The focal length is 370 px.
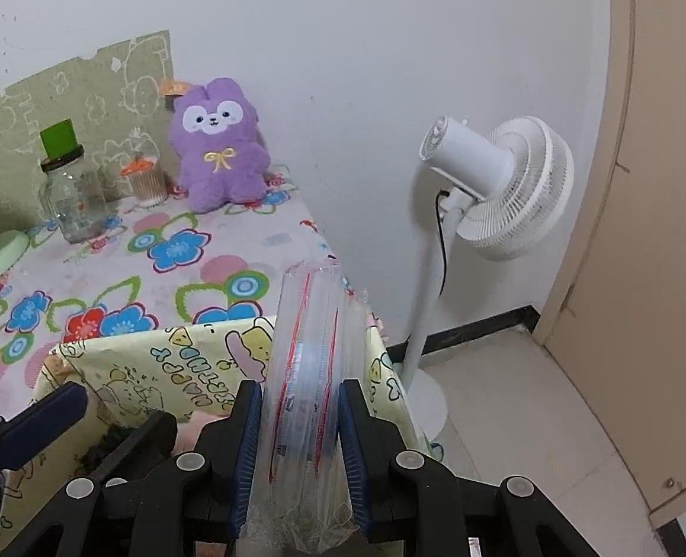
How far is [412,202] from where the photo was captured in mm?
804

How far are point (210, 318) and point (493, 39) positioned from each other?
2.536ft

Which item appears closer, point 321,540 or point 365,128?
point 321,540

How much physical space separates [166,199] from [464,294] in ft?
2.889

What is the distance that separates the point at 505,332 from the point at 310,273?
1344mm

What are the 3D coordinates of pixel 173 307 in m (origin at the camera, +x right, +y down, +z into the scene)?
(-0.171, 0.028, 0.341)

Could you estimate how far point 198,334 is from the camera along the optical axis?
0.603 ft

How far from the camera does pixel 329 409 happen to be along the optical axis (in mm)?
115

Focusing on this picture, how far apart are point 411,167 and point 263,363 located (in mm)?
648

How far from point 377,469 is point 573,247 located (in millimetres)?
1202

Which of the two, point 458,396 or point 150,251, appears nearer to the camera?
point 150,251

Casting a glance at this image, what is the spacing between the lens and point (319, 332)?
0.406ft

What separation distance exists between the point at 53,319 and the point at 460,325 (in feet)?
3.720

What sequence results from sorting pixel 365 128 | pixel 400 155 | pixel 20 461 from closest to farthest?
1. pixel 20 461
2. pixel 365 128
3. pixel 400 155

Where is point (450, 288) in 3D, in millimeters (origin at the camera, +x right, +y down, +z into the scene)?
(320, 27, 1053)

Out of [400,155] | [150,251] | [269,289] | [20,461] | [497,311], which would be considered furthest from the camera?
[497,311]

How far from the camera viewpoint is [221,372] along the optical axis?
19.8 cm

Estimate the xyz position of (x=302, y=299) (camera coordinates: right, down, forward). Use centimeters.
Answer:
(-1.5, 0.8, 13.2)

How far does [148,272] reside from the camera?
38.9cm

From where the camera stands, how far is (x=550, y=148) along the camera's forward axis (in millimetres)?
503

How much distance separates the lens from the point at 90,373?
7.11 inches

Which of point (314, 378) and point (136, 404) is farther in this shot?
point (136, 404)

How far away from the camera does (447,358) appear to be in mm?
1217
